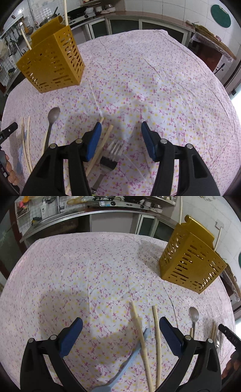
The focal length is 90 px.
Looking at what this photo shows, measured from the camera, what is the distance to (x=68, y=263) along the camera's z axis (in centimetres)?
18.8

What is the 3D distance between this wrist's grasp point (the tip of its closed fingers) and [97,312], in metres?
0.040

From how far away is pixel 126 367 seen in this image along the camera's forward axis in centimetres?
10.5

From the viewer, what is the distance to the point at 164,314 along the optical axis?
15.8 cm

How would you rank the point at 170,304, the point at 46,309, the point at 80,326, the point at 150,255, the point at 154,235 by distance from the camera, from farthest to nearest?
the point at 154,235, the point at 150,255, the point at 170,304, the point at 46,309, the point at 80,326

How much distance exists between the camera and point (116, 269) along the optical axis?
195 millimetres

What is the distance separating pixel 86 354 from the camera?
0.108 meters

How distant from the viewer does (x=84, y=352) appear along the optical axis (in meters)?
0.109

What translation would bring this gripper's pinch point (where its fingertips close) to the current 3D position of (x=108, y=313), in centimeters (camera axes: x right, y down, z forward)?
(-1.8, -0.1, 1.6)

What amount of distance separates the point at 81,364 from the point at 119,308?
0.367 feet

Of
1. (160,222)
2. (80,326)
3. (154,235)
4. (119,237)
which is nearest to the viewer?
(80,326)

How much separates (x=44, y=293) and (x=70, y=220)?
794 millimetres

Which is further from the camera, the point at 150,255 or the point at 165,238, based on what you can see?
the point at 165,238

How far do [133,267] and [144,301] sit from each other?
8.6 centimetres

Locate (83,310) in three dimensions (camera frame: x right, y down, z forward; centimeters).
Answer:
(-6.1, 3.1, 14.1)

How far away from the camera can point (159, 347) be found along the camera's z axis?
0.124 m

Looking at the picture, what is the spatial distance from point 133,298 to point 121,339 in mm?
75

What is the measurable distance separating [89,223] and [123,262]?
72.6 centimetres

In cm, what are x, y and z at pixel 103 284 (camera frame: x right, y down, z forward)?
(-3.2, -1.3, 17.2)

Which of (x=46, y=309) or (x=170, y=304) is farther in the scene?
(x=170, y=304)

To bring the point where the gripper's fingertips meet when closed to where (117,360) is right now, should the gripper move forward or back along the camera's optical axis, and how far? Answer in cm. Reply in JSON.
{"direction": "back", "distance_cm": 2.0}

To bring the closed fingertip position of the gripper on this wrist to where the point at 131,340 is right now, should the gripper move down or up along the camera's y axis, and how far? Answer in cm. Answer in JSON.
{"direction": "down", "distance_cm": 4.0}

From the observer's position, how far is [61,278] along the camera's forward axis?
0.165 m

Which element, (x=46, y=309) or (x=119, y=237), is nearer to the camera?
(x=46, y=309)

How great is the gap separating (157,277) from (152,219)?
4.185 ft

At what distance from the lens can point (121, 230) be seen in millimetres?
959

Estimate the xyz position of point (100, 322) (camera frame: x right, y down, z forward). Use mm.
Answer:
(-31, 47, 137)
